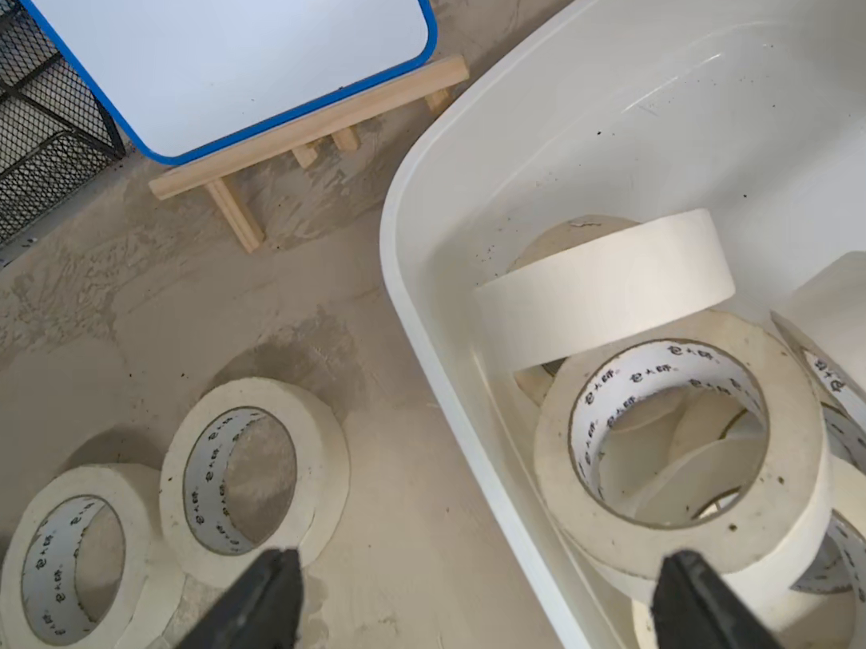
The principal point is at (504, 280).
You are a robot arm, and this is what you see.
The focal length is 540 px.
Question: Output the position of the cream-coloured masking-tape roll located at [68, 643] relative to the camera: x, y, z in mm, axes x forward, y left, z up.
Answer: (330, 255, -214)

